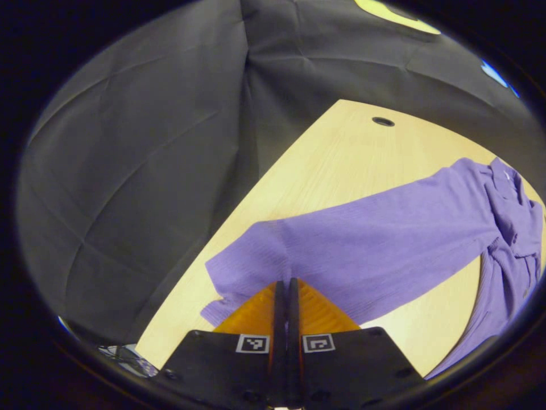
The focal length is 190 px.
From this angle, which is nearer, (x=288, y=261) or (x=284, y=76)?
(x=288, y=261)

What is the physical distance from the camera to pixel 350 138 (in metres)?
0.297

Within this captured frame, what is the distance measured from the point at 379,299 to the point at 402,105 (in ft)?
2.088

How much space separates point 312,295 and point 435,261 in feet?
0.443

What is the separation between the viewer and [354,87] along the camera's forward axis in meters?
0.459

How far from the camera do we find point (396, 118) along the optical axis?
38.4 centimetres

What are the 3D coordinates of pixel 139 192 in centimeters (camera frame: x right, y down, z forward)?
(-42.5, -4.9, 46.1)

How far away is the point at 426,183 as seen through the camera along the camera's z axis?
0.188 metres

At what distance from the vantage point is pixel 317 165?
0.788ft

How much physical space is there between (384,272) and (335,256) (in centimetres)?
4.9

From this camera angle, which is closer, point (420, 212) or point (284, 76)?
point (420, 212)

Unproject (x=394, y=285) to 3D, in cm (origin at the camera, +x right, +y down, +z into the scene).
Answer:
(10.2, 7.8, 11.5)

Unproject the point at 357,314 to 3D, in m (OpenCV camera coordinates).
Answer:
(0.064, 0.097, 0.106)

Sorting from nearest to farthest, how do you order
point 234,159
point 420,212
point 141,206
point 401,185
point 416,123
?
point 420,212 → point 401,185 → point 416,123 → point 141,206 → point 234,159

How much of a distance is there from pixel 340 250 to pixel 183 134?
622 mm

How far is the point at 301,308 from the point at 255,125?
0.880 meters

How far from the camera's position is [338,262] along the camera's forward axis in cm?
14.2

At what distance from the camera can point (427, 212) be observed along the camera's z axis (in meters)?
0.158

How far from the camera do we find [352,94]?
484mm

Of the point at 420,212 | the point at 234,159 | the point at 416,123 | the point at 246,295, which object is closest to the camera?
the point at 246,295

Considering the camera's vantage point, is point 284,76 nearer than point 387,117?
No

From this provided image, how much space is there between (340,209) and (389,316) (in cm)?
12.9

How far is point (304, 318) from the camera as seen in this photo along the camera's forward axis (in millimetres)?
81
